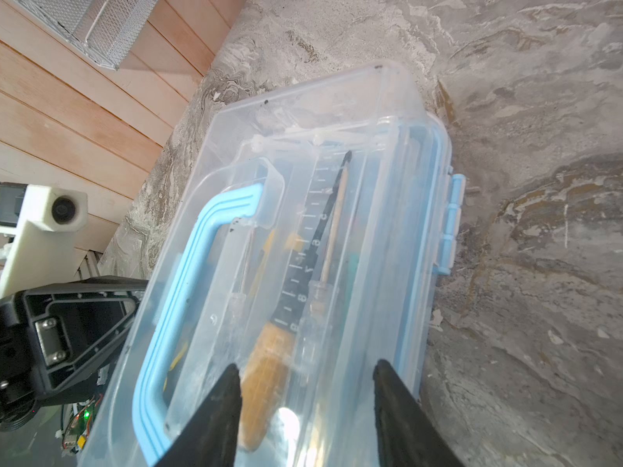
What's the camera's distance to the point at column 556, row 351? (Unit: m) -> 0.150
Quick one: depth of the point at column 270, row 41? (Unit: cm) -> 43.7
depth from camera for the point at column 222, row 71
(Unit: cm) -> 50.1
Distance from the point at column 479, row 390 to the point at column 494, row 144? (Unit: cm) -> 16.0
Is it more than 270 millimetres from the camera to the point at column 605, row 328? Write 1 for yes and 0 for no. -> 0
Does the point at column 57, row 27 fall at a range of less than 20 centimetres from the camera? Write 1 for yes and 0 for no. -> 0
